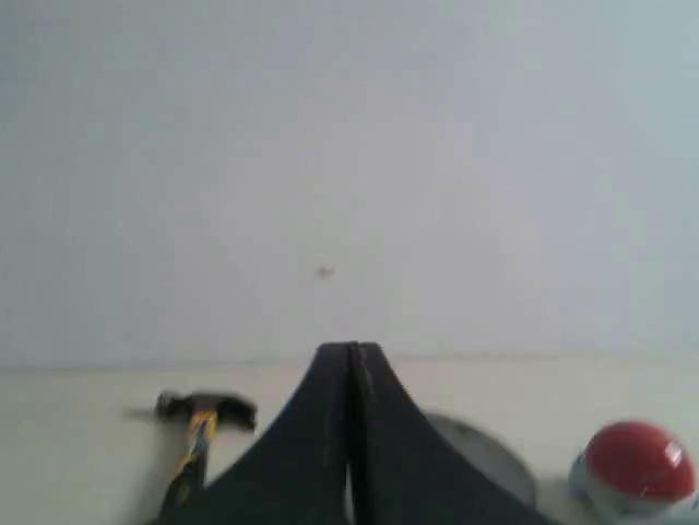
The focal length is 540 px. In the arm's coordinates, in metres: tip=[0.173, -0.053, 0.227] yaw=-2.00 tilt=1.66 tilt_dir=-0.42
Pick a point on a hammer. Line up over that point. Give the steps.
Hammer: pixel (200, 429)
Going straight down, the gripper lands: below the image
Error right in the image: about -0.120 m
Error up in the image: about 0.335 m
Image right, in the arm's axes = (cos(yaw), sin(yaw)) = (cos(-2.00), sin(-2.00)) = (-0.416, -0.909)
Image up, in the arm's axes = (-sin(yaw), cos(yaw)) = (0.909, -0.416)
Move = error right * image right + error up * image up = -0.120 * (-0.416, -0.909) + 0.335 * (0.909, -0.416) = (0.354, -0.030) m
Goal = tip + move = (0.173, -0.053) + (0.354, -0.030) = (0.527, -0.083) m
Distance to move = sqrt(0.354^2 + (-0.030)^2) = 0.355 m
Already lined up (within 0.02 m)? 0.355 >= 0.02, so no
